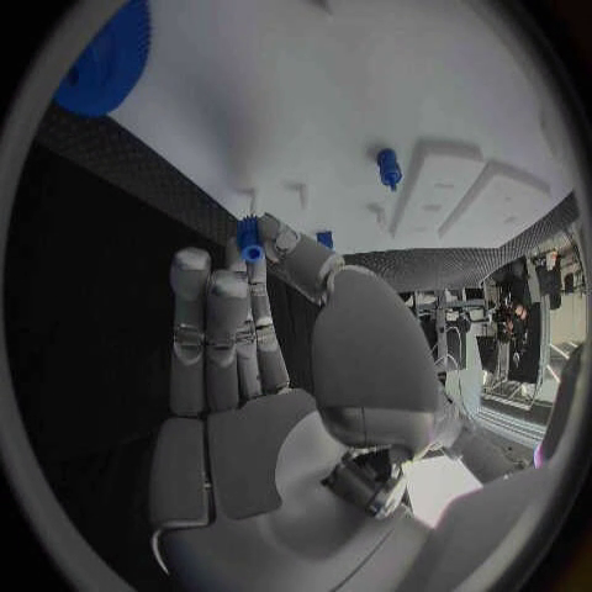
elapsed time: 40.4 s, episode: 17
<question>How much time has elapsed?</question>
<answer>40.4 s</answer>
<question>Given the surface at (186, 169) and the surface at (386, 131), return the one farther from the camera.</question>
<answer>The surface at (186, 169)</answer>
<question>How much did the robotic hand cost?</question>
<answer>The photo can't tell.</answer>
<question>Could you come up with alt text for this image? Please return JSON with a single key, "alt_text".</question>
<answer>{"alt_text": "Fisheye view of a grey robotic hand gripping a small blue part beside a pale work surface"}</answer>
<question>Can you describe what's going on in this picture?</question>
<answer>A grey robotic hand pinches a small blue part between its thumb and a finger, next to a pale work surface with more blue parts and some raised white shapes on it. The view is a round fisheye one with dark edges, and a cluttered room shows on the right.</answer>
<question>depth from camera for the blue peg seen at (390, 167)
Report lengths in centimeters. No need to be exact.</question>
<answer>8 centimeters</answer>
